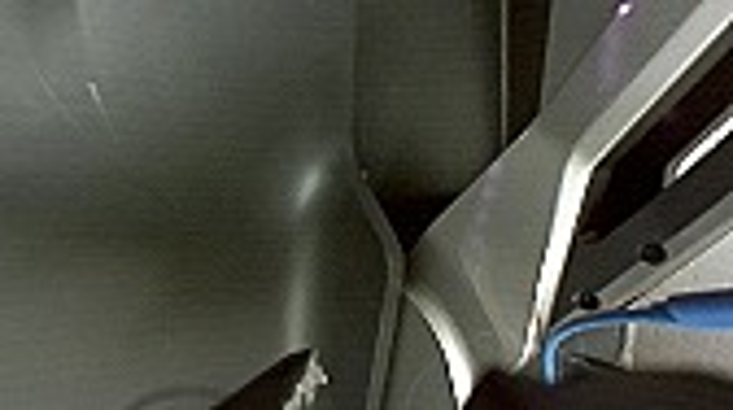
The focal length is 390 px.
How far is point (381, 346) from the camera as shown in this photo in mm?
201

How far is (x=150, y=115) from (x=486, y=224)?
0.151 meters

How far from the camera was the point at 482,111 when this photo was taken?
0.321 m

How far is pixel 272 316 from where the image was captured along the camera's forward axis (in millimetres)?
202

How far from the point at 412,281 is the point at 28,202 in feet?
0.538

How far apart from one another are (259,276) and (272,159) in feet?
0.192

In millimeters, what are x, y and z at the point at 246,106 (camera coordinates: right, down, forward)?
(-52, -50, 178)

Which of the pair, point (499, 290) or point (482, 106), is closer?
point (499, 290)

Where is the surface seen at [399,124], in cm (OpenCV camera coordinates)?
(2.7, -6.4, 27.2)

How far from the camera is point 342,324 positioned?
0.675ft

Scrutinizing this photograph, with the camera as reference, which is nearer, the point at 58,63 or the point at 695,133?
the point at 58,63

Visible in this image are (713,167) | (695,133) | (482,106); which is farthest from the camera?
(482,106)

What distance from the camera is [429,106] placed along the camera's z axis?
28.7cm

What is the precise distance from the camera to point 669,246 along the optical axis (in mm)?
143

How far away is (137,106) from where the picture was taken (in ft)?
0.501

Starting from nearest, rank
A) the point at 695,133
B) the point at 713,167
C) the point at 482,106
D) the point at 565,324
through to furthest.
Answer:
the point at 713,167
the point at 565,324
the point at 695,133
the point at 482,106

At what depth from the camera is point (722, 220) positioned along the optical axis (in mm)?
136

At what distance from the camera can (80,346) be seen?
0.155 metres

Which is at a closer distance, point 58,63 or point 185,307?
point 58,63

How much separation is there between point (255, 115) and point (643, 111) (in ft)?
0.521

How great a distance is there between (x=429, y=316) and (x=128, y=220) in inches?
5.53

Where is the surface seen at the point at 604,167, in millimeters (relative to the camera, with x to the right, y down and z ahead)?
(102, -20, 163)

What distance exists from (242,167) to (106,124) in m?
0.055
